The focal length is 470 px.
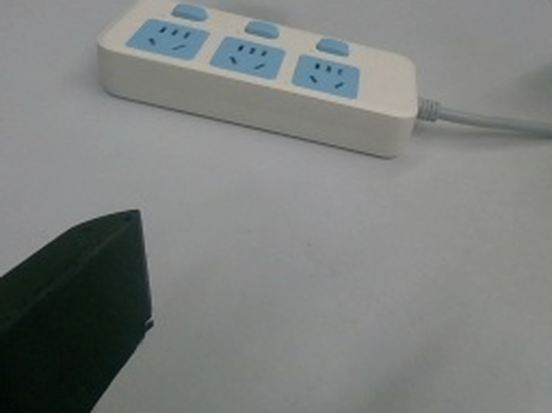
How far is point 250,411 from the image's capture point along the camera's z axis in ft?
0.50

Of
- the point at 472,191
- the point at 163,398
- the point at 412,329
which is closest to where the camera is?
the point at 163,398

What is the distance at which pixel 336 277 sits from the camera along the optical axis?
19.3cm

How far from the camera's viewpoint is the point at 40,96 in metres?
0.25

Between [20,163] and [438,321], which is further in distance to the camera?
[20,163]

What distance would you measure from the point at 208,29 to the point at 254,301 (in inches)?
6.43

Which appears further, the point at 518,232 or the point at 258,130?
the point at 258,130

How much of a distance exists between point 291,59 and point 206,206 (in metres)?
0.10

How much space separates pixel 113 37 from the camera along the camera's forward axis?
249 millimetres

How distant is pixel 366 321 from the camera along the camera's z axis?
181 millimetres

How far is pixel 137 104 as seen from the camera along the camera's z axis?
25.6 cm

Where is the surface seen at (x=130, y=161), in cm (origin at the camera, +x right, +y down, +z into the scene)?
(-6.6, -2.1, 22.7)

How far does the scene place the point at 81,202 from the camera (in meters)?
0.21

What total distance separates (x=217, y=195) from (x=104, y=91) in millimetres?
95

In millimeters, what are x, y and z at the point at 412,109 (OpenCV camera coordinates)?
(71, -51, 237)

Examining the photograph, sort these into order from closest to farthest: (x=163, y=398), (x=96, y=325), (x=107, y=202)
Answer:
(x=96, y=325) → (x=163, y=398) → (x=107, y=202)

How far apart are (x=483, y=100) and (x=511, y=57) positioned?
93mm

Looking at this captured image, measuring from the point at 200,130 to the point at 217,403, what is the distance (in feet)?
0.46

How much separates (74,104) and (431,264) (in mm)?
194

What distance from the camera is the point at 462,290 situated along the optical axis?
195 mm

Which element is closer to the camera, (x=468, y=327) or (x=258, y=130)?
(x=468, y=327)

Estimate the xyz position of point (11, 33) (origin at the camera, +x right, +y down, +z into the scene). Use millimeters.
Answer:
(-152, -101, 289)

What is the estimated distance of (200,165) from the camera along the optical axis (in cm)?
23.1
